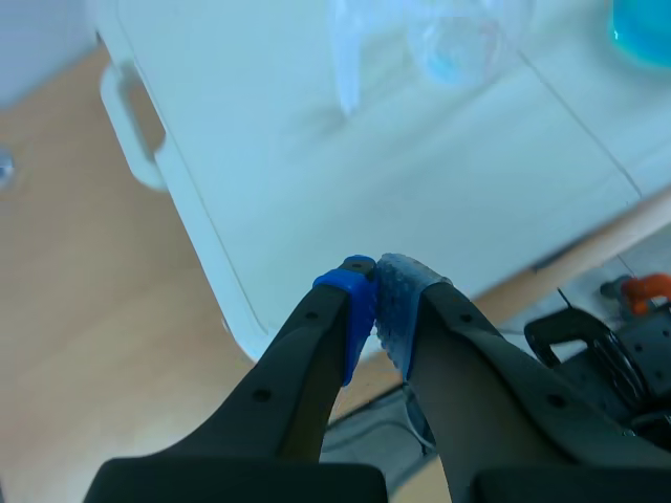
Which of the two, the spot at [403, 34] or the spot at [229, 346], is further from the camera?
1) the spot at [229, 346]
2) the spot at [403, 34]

1) the spot at [229, 346]

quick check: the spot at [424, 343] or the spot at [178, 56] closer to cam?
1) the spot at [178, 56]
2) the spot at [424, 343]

2) the spot at [424, 343]

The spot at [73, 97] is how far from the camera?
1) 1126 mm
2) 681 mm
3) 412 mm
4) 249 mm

2) 681 mm

